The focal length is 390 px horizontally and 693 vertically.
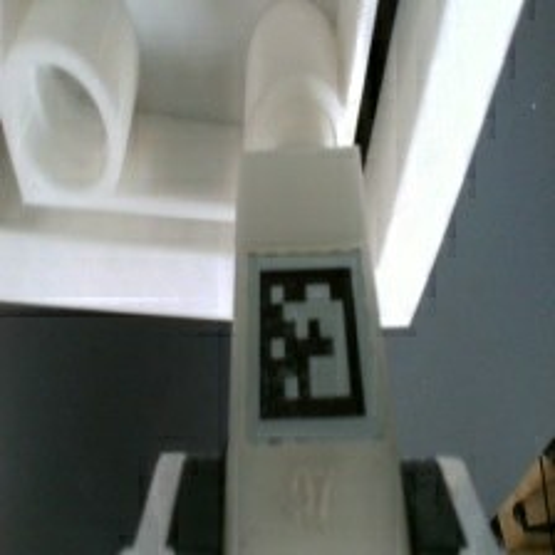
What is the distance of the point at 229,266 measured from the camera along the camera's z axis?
136 mm

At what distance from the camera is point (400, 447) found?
0.254m

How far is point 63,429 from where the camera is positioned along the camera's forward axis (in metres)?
0.231

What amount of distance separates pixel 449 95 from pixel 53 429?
231 millimetres

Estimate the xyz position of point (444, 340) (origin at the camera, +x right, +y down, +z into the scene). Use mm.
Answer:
(87, 20, 209)

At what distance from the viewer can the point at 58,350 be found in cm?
20.0

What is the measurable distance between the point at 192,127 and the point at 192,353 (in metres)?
0.086

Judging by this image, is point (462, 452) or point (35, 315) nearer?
point (35, 315)

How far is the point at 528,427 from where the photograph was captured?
0.825ft

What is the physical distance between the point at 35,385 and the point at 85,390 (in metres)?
0.025

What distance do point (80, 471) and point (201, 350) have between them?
11.1 centimetres

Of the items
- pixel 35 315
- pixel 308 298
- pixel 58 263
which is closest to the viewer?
pixel 308 298

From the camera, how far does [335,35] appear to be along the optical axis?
12.4 centimetres

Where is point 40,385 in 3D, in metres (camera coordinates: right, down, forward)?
(-0.129, 0.034, 0.211)

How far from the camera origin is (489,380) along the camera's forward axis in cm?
22.7

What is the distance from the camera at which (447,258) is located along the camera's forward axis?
0.183 m

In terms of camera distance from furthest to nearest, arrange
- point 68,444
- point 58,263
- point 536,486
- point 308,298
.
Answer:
point 536,486 → point 68,444 → point 58,263 → point 308,298

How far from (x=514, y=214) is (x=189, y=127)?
5.52 inches

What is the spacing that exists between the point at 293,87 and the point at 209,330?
0.385ft

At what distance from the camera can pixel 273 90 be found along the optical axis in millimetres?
101

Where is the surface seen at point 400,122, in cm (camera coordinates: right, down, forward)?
(3.8, -2.7, 12.6)
